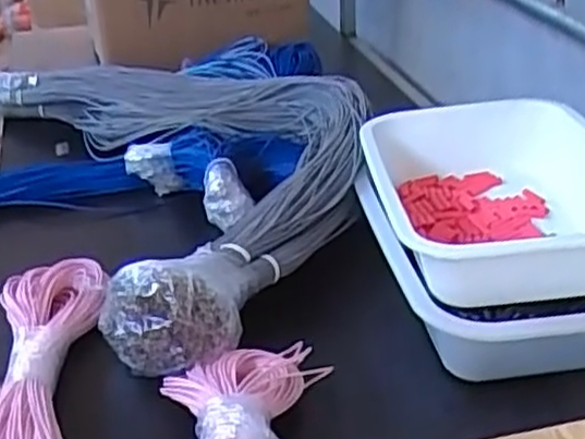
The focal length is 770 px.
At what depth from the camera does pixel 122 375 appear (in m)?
0.663

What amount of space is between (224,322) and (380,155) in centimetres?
27.7

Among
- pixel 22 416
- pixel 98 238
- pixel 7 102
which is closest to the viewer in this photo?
pixel 22 416

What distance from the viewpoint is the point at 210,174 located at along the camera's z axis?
81.7cm

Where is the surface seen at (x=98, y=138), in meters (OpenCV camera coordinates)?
(-0.255, -0.106, 1.009)

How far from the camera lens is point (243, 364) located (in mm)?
606

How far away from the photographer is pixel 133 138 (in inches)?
37.38

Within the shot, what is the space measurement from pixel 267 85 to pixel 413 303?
47.8 cm

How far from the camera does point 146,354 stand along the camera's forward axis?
0.629 m

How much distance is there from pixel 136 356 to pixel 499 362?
294mm

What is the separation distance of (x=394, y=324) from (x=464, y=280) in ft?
0.334

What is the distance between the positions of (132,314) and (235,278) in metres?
0.101

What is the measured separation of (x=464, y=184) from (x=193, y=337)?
0.342 m

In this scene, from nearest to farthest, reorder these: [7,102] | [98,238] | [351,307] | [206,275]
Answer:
[206,275] → [351,307] → [98,238] → [7,102]

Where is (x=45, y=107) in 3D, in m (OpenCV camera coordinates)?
(-0.345, -0.157, 1.072)

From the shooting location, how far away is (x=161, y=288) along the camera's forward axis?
0.608 meters

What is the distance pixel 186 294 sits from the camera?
23.92 inches

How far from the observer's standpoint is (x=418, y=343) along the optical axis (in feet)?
2.149

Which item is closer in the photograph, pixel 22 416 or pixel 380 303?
pixel 22 416

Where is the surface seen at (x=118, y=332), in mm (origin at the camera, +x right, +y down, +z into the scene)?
(-144, 93, 634)

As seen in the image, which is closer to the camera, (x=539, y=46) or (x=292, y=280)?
(x=292, y=280)

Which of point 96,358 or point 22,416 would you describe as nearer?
point 22,416

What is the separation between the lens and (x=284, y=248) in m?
0.724
